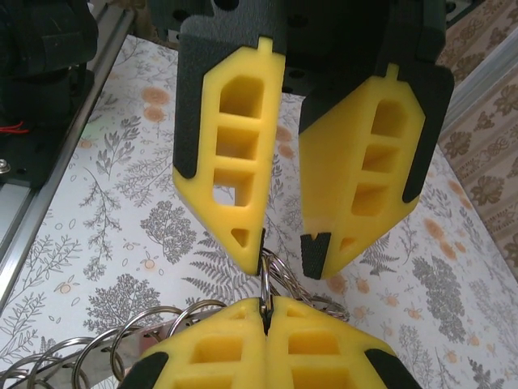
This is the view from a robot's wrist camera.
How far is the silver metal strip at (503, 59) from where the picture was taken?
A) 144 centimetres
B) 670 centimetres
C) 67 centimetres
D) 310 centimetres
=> C)
